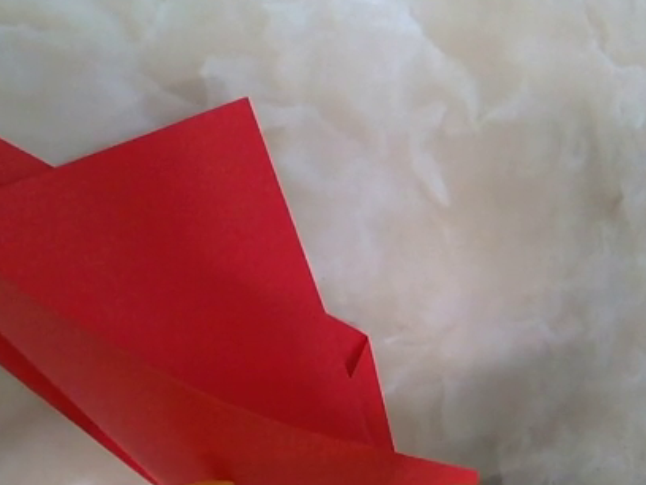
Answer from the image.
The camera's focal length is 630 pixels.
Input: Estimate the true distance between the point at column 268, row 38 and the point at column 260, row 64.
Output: 0.2 inches
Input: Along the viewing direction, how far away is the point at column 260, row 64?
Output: 5.2 inches
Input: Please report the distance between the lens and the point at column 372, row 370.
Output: 5.9 inches
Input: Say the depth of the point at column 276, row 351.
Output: 5.2 inches
